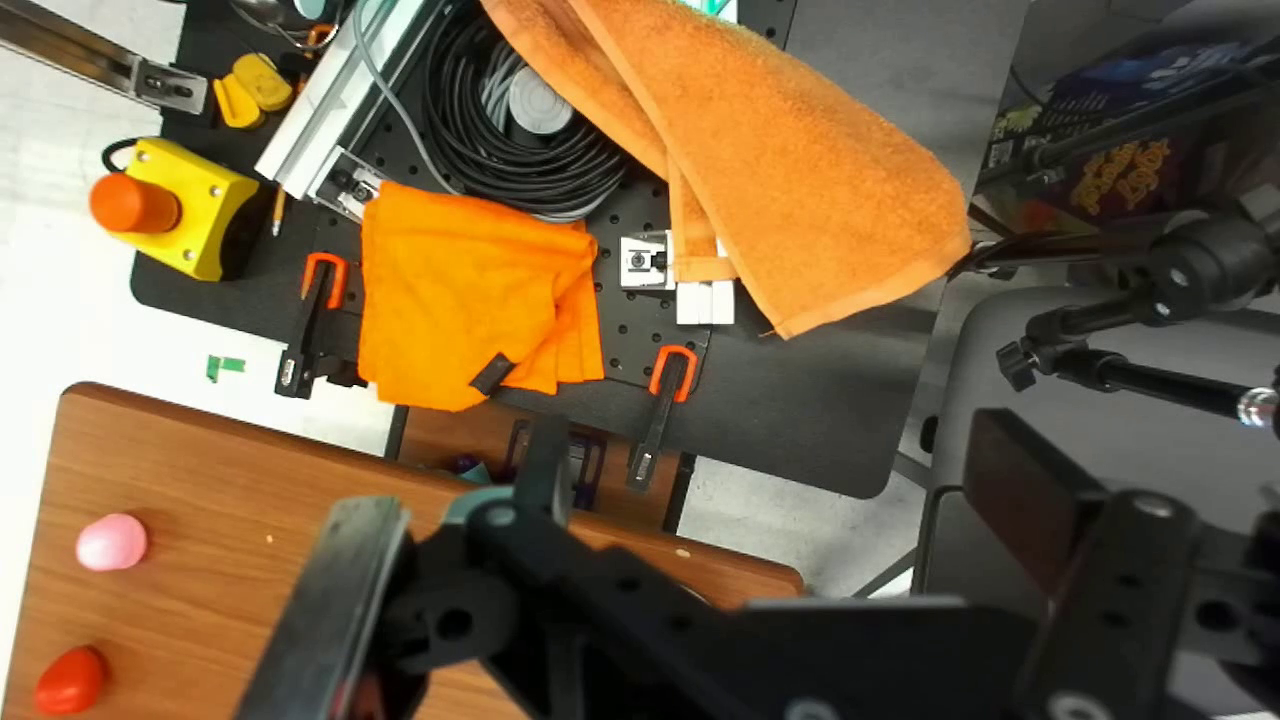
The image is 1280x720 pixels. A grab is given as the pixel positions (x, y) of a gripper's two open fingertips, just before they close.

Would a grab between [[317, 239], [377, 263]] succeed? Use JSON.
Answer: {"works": false, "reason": "slips"}

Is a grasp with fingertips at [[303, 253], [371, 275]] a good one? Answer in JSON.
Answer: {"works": false, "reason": "off_balance"}

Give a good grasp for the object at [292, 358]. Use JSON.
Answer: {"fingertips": [[286, 323], [347, 345]]}

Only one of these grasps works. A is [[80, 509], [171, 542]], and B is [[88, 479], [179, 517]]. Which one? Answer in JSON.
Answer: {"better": "A", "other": "misses"}

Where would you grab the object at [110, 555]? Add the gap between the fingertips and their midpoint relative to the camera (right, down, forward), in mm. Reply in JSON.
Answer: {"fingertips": [[97, 575], [146, 495]], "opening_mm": 78, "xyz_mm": [-402, 138, 572]}

